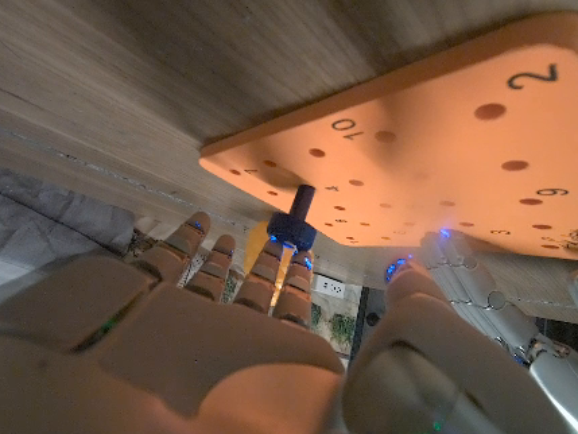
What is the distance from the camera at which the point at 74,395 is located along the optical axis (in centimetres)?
4.7

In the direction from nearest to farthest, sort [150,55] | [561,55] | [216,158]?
1. [561,55]
2. [150,55]
3. [216,158]

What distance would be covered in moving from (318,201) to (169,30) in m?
0.16

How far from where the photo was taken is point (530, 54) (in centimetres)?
9.5

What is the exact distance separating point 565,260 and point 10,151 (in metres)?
0.62

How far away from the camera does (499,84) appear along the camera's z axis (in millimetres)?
106

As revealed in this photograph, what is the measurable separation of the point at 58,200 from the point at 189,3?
57.5 centimetres

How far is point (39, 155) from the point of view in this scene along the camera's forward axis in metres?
0.35

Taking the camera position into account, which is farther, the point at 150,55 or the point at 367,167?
the point at 367,167

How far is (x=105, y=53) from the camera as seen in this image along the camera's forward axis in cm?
14.6

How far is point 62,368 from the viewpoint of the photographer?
0.05 meters

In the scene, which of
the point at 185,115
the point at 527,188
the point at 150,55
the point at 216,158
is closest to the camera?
the point at 150,55

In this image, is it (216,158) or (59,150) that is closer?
(216,158)

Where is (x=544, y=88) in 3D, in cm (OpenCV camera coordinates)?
(8.1, -3.8, 10.4)

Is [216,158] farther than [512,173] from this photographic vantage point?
Yes

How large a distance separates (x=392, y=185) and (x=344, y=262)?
399 millimetres

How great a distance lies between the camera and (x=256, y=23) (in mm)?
114

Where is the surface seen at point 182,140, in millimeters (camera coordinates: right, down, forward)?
(-80, -52, 222)

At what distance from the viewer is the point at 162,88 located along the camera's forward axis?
164 millimetres

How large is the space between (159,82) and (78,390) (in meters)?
0.15

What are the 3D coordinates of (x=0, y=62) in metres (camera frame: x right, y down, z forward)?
(-0.174, -0.086, 0.174)

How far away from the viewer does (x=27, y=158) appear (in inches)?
15.08

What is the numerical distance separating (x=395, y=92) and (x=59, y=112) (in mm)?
241
